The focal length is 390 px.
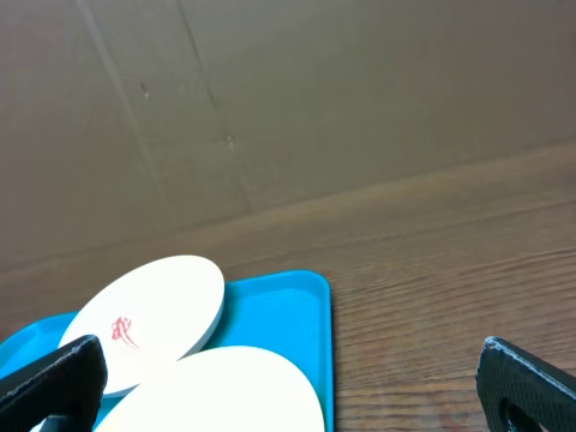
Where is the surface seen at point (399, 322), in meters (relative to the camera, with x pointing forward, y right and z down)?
(0.342, 0.098, 0.093)

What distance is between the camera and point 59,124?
0.626 meters

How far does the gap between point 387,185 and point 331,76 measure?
0.593ft

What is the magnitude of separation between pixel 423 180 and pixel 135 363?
445 mm

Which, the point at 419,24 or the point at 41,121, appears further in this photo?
the point at 41,121

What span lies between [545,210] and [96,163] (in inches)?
25.51

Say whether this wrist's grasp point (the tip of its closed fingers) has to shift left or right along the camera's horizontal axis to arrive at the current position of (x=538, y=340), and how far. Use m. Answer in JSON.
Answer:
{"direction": "right", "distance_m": 0.185}

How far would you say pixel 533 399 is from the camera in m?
0.073

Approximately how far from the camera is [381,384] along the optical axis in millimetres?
291

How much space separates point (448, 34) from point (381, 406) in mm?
463

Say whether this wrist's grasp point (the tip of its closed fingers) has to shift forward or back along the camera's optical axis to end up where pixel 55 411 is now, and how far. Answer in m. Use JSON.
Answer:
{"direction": "back", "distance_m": 0.018}

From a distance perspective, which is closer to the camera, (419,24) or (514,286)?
(514,286)

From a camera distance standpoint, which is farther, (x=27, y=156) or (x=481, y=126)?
(x=27, y=156)

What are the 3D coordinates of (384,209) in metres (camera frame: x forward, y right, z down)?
(0.530, 0.132, -0.009)

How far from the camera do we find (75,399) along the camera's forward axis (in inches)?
3.26

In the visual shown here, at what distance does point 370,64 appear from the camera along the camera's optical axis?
53.5 centimetres

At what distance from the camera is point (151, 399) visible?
1.054 ft

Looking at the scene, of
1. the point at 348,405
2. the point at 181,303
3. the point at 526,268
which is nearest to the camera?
the point at 348,405

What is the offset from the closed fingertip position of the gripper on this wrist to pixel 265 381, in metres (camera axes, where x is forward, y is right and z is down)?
(0.209, -0.017, 0.094)

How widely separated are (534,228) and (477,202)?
85 mm

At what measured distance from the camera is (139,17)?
543 millimetres

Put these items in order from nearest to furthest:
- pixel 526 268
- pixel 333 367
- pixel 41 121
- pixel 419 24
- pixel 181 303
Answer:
pixel 333 367 → pixel 526 268 → pixel 181 303 → pixel 419 24 → pixel 41 121

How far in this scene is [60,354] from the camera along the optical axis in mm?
80

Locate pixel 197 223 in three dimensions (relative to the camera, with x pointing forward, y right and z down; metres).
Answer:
(0.676, -0.157, 0.013)

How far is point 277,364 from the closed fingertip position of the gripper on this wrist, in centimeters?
22.6

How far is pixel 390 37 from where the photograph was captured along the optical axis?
1.697 feet

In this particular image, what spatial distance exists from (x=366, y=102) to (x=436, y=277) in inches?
11.32
